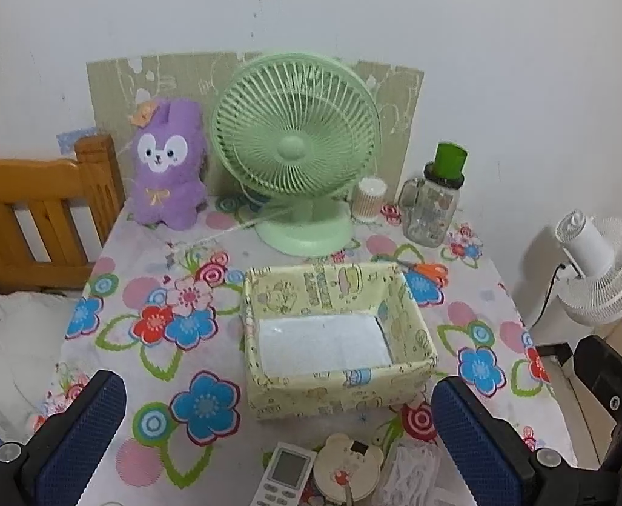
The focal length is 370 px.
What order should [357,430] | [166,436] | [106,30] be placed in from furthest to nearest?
[106,30]
[357,430]
[166,436]

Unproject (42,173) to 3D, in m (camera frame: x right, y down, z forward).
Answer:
(-0.529, -0.166, 0.587)

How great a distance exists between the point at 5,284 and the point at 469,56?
47.93 inches

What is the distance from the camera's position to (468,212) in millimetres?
813

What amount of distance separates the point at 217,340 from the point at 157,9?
52.7 centimetres

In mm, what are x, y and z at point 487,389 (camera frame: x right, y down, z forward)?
(248, 184, 450)

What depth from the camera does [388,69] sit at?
1.933 ft

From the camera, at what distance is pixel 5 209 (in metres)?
0.629

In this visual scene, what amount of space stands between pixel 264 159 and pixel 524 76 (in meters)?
0.562

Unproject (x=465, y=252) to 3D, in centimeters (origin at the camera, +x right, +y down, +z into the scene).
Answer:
(29.6, -0.3, 67.0)

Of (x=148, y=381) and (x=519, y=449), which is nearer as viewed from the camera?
(x=519, y=449)

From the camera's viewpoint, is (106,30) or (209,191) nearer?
(106,30)

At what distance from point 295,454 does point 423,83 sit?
62.2 cm

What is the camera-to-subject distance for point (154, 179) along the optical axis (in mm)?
571

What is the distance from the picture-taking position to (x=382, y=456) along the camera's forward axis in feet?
1.200

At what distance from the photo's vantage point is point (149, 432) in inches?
14.16

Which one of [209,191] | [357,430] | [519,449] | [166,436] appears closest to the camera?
[519,449]

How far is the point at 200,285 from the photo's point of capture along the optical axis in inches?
21.21

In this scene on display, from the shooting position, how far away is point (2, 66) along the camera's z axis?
453mm

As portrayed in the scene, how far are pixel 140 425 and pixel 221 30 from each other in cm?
58.5

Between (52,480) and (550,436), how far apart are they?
556 mm

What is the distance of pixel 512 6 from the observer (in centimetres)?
50.0

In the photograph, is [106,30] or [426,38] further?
[426,38]
